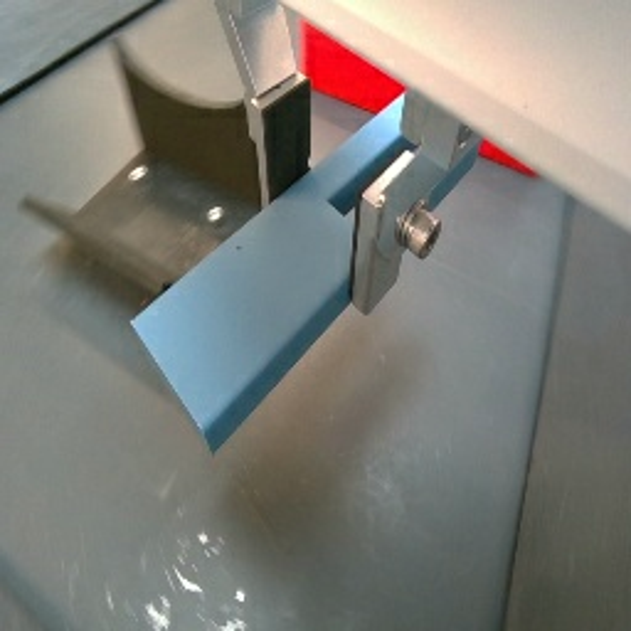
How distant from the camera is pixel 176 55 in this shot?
420mm

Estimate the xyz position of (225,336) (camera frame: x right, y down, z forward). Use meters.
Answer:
(-0.025, 0.005, 0.117)

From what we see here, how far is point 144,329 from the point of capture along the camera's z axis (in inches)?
4.62

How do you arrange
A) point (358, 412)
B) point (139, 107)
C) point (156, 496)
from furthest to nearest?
1. point (139, 107)
2. point (358, 412)
3. point (156, 496)

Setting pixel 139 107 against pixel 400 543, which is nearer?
pixel 400 543

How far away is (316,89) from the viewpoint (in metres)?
0.386

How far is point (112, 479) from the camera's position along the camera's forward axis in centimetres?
20.0

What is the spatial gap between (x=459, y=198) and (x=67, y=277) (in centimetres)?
29.8

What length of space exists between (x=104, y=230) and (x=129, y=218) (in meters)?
0.018

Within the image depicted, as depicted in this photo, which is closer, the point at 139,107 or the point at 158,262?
the point at 158,262

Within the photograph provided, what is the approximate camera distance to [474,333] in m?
0.246

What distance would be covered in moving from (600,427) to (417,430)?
85 mm

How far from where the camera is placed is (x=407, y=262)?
27.5 cm

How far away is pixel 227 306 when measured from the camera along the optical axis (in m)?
0.122

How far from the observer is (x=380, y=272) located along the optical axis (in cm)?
12.2

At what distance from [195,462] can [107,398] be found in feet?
0.210

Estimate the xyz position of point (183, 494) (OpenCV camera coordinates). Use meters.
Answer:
(-0.064, 0.069, 0.197)

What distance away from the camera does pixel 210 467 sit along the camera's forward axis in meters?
0.204

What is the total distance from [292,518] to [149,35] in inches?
17.54

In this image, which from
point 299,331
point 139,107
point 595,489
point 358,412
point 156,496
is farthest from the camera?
point 139,107

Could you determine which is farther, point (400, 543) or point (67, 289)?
point (67, 289)

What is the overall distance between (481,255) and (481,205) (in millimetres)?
43

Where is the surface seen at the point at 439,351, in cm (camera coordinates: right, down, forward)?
(8.2, 1.7, 23.9)
